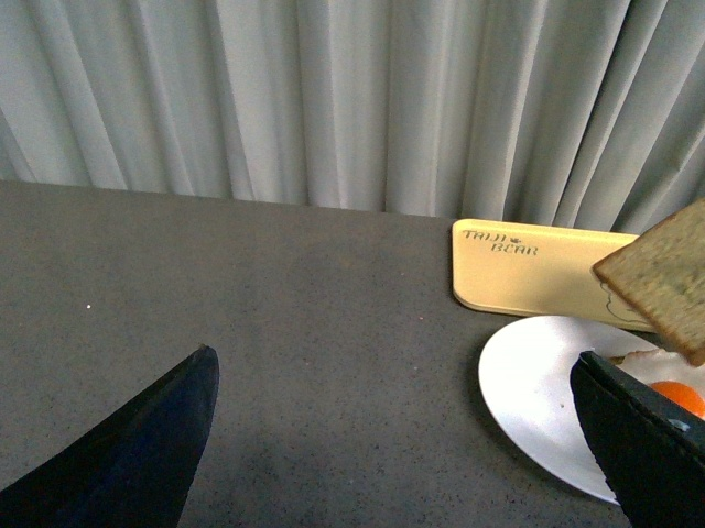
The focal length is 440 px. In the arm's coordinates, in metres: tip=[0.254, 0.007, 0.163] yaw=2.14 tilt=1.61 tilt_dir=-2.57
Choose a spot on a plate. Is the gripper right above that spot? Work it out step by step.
Plate: pixel (529, 385)
Spot straight below the gripper: below the picture
Offset right in the picture ≈ 0.165 m
Offset up in the picture ≈ 0.232 m
Picture right, in the arm's axes = (cos(yaw), sin(yaw)) = (cos(2.14), sin(2.14)) = (-0.539, 0.842)
Picture up, in the arm's axes = (-sin(yaw), cos(yaw)) = (-0.842, -0.539)
Move = offset right · picture right + offset up · picture up = 0.165 · (-0.539, 0.842) + 0.232 · (-0.842, -0.539) = (-0.284, 0.014) m
New position = tip + move = (0.254, 0.007) + (-0.284, 0.014) = (-0.030, 0.021) m
Distance to move = √((-0.284)² + 0.014²) = 0.284 m
Lined up (within 0.02 m)? 0.284 ≥ 0.02, so no
